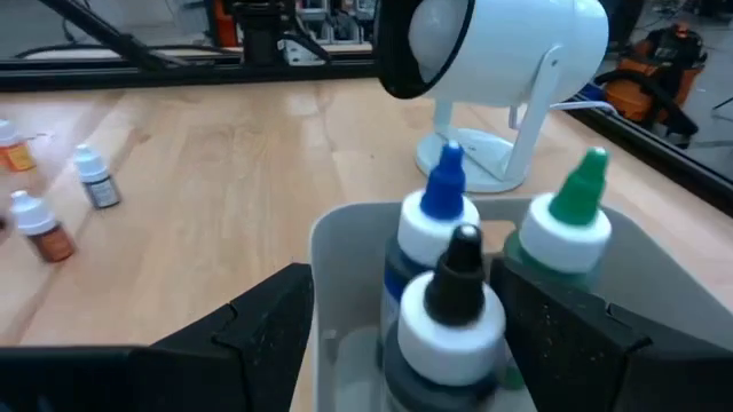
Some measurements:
How far must the jaws travel forward to reach the level of the orange bottle at pixel 16,158, in mm? No need to be exact. Spell it out.
=> two hundred eleven millimetres
Relative to where the hand is now, is the orange bottle at pixel 16,158 left or right?
=> left
